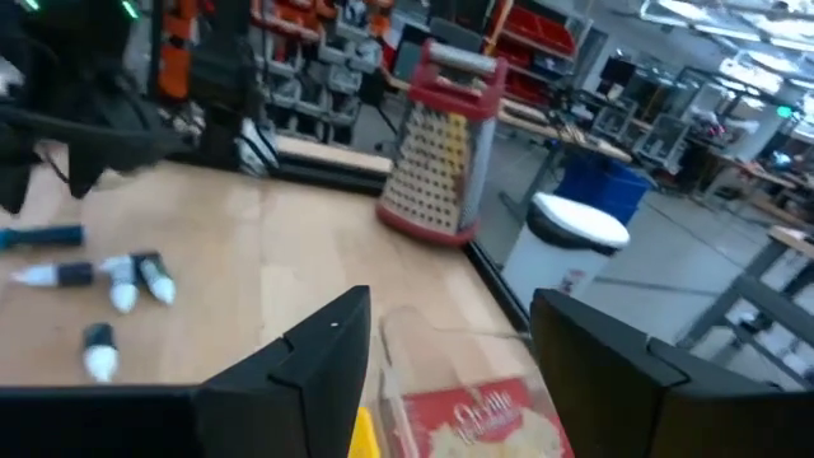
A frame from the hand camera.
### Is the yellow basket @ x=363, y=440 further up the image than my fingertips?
no

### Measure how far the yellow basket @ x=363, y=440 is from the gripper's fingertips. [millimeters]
194

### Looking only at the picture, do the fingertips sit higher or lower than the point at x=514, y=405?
higher

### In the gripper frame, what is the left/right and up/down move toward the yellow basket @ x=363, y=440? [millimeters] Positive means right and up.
(-40, -160)

